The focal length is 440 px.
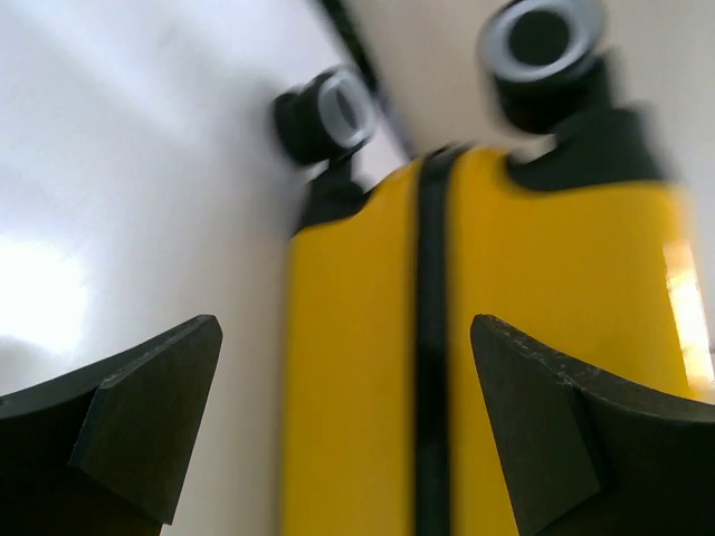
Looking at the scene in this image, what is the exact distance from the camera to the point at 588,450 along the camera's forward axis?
2.84 inches

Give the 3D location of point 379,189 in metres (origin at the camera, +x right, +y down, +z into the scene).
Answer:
(0.013, -0.050, 0.260)

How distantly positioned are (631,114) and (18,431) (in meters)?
0.24

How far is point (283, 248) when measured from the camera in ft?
0.92

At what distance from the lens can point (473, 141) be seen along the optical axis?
523 millimetres

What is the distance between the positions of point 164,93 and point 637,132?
0.743ft

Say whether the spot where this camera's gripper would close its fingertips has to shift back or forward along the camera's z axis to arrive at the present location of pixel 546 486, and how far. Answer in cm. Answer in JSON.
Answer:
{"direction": "back", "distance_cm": 6.0}

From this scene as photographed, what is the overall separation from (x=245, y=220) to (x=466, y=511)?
18.9cm

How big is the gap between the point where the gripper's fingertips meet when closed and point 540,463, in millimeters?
77

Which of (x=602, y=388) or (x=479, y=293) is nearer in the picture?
(x=602, y=388)

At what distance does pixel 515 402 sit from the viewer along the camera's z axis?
0.11 meters

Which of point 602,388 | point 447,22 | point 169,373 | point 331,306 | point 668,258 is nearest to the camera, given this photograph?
point 602,388

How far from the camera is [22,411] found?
68 millimetres

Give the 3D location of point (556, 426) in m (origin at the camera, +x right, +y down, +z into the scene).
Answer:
(0.039, 0.030, 0.084)

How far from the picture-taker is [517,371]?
0.10 metres

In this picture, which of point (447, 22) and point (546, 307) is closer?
point (546, 307)

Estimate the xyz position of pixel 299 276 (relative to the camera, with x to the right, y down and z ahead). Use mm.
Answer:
(-36, 2, 277)

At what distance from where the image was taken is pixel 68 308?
0.544 feet

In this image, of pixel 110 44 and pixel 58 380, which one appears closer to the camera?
pixel 58 380

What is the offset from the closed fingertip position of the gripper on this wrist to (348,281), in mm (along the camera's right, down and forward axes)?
(1, -11, 105)

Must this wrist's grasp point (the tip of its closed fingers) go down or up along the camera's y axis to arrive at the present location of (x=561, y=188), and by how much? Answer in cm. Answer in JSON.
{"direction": "up", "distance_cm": 5.6}

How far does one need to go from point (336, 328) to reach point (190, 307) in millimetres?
81

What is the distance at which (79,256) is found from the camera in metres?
0.17

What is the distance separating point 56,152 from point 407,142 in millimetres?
433

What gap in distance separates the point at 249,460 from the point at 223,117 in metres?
0.19

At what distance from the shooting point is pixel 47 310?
0.16 m

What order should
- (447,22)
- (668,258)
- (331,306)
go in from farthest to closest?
(447,22) > (331,306) > (668,258)
